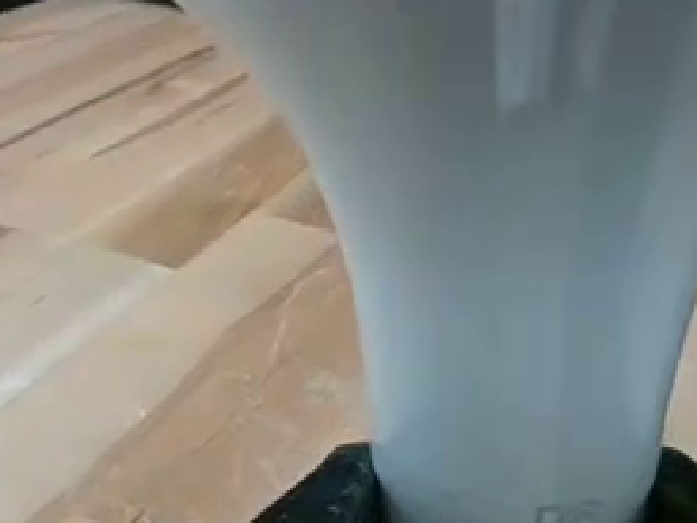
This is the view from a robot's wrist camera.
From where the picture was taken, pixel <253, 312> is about 28.4 centimetres away.
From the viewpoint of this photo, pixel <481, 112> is 5.4 centimetres away.
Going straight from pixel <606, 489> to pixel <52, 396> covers 20.0 centimetres.
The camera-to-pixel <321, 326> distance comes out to 27.9 centimetres.
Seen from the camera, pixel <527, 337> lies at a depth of 6.6 centimetres.
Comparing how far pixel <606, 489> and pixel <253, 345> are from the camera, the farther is pixel <253, 345>.
